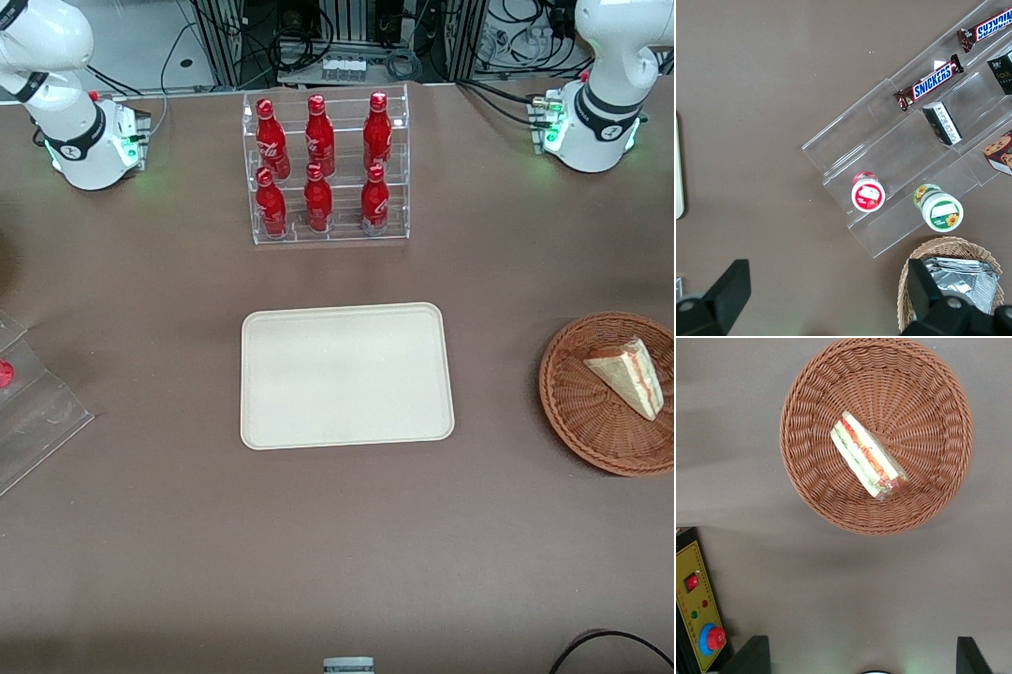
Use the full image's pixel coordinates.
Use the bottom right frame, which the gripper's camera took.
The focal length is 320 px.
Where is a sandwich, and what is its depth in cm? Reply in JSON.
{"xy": [868, 455], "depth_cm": 44.8}
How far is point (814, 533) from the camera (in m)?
0.590
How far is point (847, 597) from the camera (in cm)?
64.0
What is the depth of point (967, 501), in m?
0.569
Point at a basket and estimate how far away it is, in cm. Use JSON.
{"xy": [814, 478], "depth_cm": 52.9}
